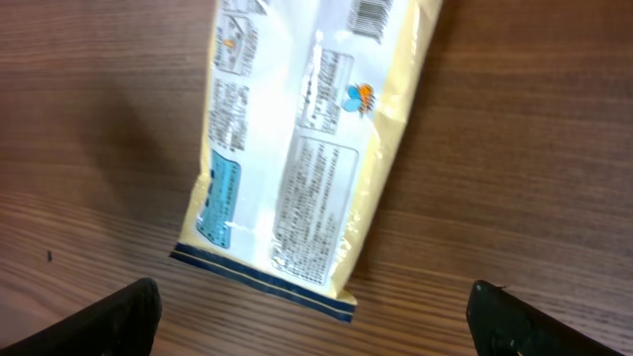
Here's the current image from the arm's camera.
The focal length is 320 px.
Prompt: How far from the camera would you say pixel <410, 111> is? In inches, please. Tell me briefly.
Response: Relative to the camera, pixel <410, 111> sits at a depth of 7.2 in.

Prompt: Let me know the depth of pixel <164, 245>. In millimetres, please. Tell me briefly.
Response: Looking through the camera, pixel <164, 245> is about 270 mm away.

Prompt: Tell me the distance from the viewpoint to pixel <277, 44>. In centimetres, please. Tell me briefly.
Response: The z-distance from the camera to pixel <277, 44> is 16.9 cm.

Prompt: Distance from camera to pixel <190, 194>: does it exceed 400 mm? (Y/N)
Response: N.

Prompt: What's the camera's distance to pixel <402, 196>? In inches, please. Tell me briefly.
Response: From where the picture was taken, pixel <402, 196> is about 7.6 in away.

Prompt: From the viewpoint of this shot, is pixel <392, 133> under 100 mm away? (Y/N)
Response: N.

